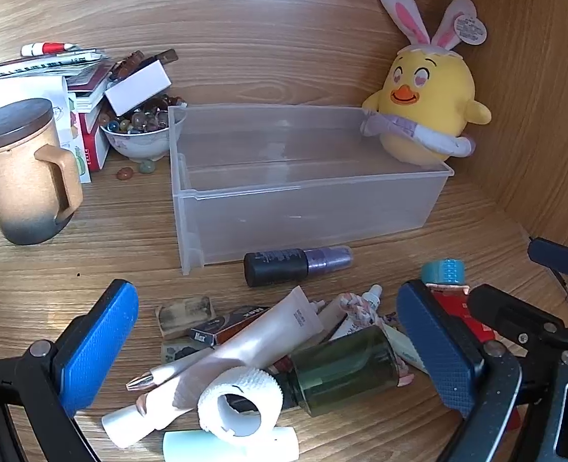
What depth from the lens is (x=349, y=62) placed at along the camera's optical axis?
0.42 metres

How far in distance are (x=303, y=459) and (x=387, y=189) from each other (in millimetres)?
211

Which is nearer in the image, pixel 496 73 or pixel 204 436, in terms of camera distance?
pixel 204 436

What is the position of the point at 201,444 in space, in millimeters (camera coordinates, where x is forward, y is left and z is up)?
(132, 41, -114)

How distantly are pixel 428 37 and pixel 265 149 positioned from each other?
30.5 cm

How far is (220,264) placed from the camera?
0.25 meters

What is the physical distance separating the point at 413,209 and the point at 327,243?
95 mm

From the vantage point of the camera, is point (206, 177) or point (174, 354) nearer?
point (174, 354)

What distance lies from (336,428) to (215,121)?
0.30 metres

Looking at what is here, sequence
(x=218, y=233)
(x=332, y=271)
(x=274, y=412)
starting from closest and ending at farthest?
(x=274, y=412) < (x=218, y=233) < (x=332, y=271)

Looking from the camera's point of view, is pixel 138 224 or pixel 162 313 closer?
pixel 162 313

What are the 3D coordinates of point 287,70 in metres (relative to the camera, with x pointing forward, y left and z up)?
(0.398, -0.007, 0.226)

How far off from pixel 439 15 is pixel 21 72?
599mm

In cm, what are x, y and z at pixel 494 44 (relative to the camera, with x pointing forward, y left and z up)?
(31.1, -31.3, 25.4)

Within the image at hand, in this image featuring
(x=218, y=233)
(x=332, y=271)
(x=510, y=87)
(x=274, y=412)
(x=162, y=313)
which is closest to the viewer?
(x=274, y=412)

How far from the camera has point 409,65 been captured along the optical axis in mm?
354

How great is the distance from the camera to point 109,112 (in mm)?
299

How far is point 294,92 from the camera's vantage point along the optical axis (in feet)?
1.40

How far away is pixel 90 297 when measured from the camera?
199mm

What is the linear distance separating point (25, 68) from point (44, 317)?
9.56 inches

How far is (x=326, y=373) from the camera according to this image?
0.15 metres

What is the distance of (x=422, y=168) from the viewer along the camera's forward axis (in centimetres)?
30.3

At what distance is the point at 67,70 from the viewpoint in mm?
206
